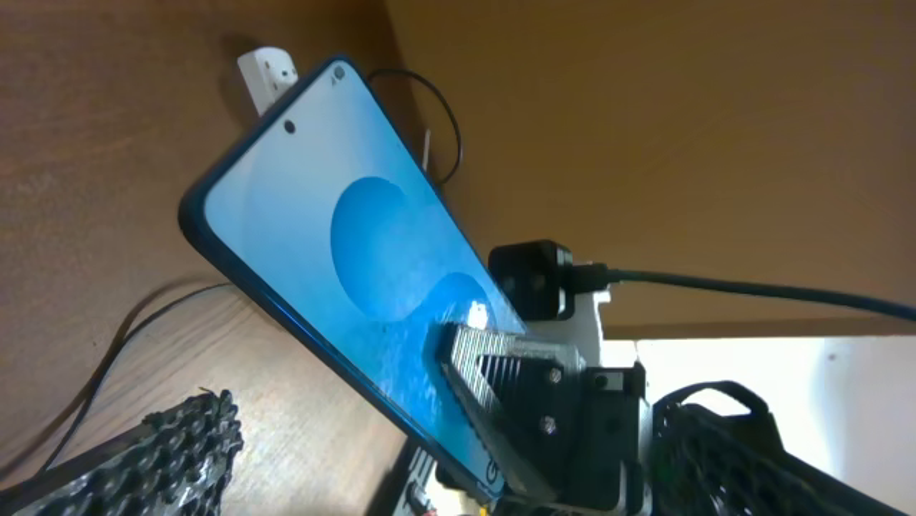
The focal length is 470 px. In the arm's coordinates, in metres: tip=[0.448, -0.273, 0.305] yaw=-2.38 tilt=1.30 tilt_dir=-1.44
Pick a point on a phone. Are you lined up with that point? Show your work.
Phone: at (317, 220)
Spot straight below the gripper: left of the picture
Error right in the picture ≈ -0.010 m, after correcting for the viewing angle (in raw pixels, the point is right of the landing spot)
Error up in the picture ≈ 0.051 m
Picture right, in the arm's axes = (cos(yaw), sin(yaw)) = (cos(-2.38), sin(-2.38)) = (-0.724, -0.690)
Picture up, in the arm's axes = (-sin(yaw), cos(yaw)) = (0.690, -0.724)
Move = error right · picture right + error up · picture up = -0.010 · (-0.724, -0.690) + 0.051 · (0.690, -0.724) = (0.042, -0.030) m
Target = tip + move = (0.448, -0.273) + (0.042, -0.030) = (0.490, -0.303) m
Distance to move = √(0.042² + (-0.030)²) = 0.052 m
Lined up (within 0.02 m)? 0.052 ≥ 0.02, so no
